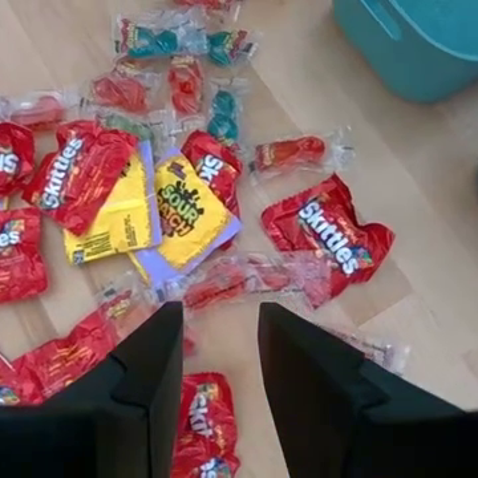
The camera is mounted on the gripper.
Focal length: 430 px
Projected onto the approach axis, the distance from the fingertips to the smooth teal plastic bin at [438, 64] comes to 184 mm.
The forward offset of the glossy red packet at [79, 173] from the gripper's fingertips along the approach axis is 223 mm.
The lateral shift required before the jaws line up with the smooth teal plastic bin at [438, 64] is 146 mm right.
Relative to the gripper, the glossy red packet at [79, 173] is on the left.
In the eye-in-hand camera, the up/down gap between the gripper's aim and the smooth teal plastic bin at [438, 64] is 66 mm up.
